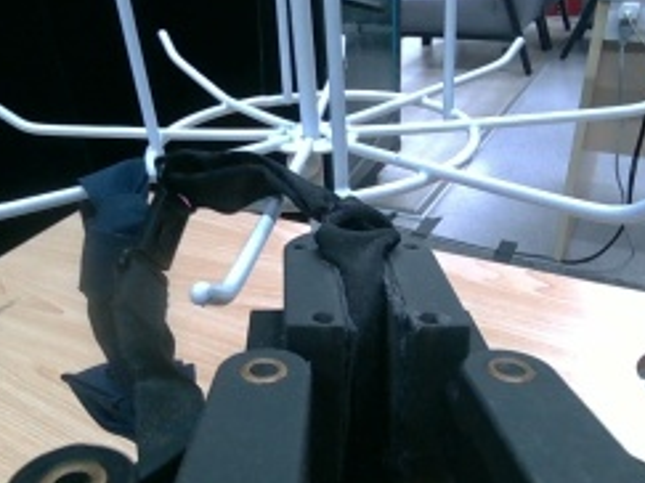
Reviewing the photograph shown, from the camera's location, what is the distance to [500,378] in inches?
2.79

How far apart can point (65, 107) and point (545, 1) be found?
9.267 feet

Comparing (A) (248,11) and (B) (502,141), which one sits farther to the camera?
(B) (502,141)

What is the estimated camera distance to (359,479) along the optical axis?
0.087 metres

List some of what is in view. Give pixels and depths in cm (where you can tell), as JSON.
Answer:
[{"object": "dark strap", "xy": [357, 242], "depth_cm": 10.0}, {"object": "white hook", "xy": [242, 258]}]

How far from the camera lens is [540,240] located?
168.2 cm

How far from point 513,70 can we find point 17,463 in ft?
10.563

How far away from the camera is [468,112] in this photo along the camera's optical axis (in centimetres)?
259.0

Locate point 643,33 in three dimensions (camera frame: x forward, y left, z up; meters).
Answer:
(1.210, -0.663, 0.430)

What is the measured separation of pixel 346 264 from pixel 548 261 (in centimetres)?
160.5

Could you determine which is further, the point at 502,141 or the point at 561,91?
the point at 561,91

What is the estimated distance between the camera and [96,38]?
134.5 cm

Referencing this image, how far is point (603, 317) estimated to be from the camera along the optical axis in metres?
0.404

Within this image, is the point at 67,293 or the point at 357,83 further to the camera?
the point at 357,83

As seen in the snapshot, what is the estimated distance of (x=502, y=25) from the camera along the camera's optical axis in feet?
9.852

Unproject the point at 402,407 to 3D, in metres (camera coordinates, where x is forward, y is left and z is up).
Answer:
(0.079, -0.011, -0.023)

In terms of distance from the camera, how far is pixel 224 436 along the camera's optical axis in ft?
0.195

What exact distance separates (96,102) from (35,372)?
112.8 centimetres
